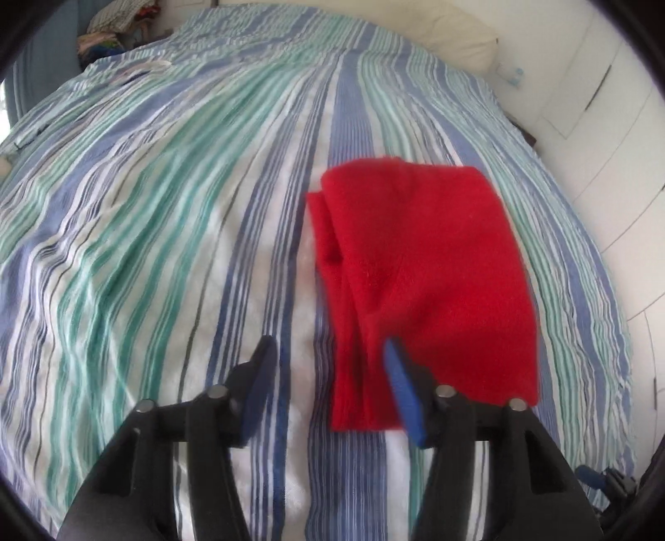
Estimate how far from the lens the surface at 330,333 is. -> approx. 15cm
The surface at 406,100 from the surface at 455,321, distance? -> approx. 50cm
Estimate the distance from the camera to the surface at 406,100. -> approx. 43cm
The surface at 219,373 or the surface at 241,275: which one is farther away from the camera? -> the surface at 241,275
Give me the range from the camera to the surface at 478,244. -> approx. 18cm
need distance the surface at 454,281 to the surface at 330,333 -> approx. 9cm
What's the spatial distance between the surface at 478,244 and the surface at 241,275? -> approx. 18cm
